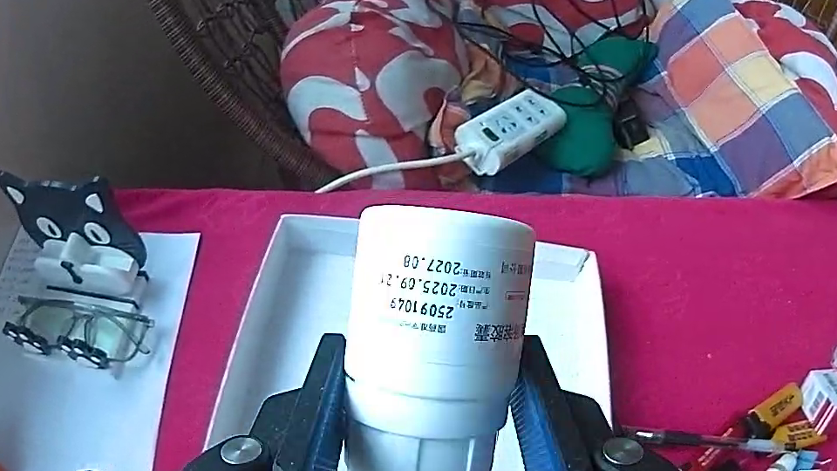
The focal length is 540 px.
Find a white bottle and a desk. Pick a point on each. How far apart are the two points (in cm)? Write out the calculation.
White bottle: pixel (439, 316), depth ≈ 9.3 cm
Desk: pixel (738, 280), depth ≈ 44.1 cm
Difference across the image ≈ 29.2 cm
Depth difference = 44.1 − 9.3 = 34.8 cm
Total distance = √(difference across the image² + depth difference²) = √(29.2² + 34.8²) = 45.4 cm
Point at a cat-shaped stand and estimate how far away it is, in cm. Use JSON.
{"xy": [73, 210], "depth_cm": 33.6}
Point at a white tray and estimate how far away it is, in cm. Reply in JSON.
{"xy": [278, 299], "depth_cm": 40.0}
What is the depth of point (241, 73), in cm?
47.2
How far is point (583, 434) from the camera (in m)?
0.084
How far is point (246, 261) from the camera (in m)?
0.427
